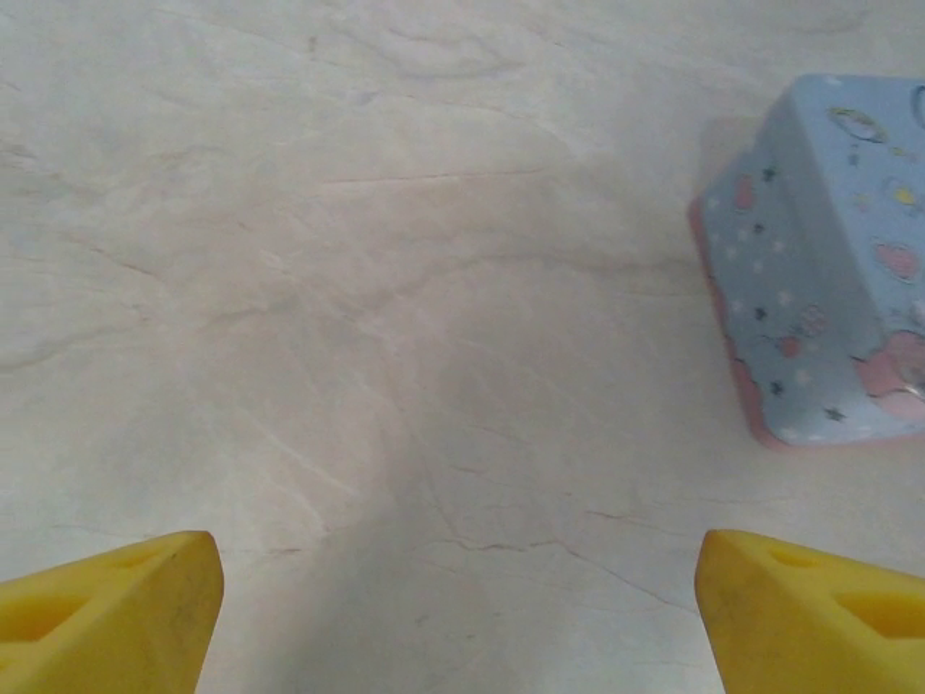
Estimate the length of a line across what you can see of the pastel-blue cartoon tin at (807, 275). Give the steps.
Actual span ~ 14.0 cm
Edges: (807, 74), (807, 446)
Span in pixels = 446 - 74 = 372 px
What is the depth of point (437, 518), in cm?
20.2
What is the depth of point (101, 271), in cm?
21.7
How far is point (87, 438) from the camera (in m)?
0.194
